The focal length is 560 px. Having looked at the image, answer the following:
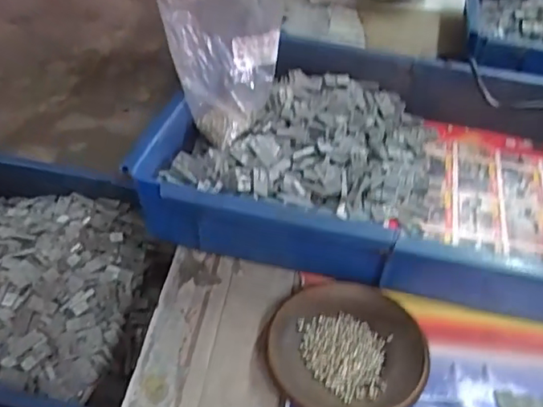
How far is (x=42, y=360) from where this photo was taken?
54.6 centimetres

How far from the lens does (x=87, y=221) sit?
0.673 metres

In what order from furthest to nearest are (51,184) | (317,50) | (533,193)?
1. (51,184)
2. (317,50)
3. (533,193)

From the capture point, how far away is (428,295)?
44.3 cm

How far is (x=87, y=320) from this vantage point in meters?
0.575

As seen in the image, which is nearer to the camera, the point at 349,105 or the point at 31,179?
the point at 349,105

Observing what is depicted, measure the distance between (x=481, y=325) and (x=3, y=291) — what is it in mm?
466

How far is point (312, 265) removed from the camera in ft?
1.485

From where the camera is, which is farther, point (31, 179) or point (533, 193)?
point (31, 179)

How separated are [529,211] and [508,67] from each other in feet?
0.572

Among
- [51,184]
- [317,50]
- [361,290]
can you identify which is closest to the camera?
[361,290]

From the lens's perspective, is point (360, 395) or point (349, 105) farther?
point (349, 105)

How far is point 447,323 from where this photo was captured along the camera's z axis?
43.3cm

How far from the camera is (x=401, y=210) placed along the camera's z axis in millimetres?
523

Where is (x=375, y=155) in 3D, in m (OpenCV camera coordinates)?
(0.106, -0.049, 0.561)

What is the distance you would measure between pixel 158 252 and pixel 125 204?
0.327ft

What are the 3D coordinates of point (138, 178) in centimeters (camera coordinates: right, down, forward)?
(-10.1, -1.9, 43.7)

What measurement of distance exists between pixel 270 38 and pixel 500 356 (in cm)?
34.3

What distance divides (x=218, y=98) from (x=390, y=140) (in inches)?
7.30

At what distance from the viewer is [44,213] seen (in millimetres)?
697

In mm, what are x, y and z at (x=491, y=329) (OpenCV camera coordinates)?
(172, 98, 426)

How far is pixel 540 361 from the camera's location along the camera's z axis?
406 mm

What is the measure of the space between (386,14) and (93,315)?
25.50 inches
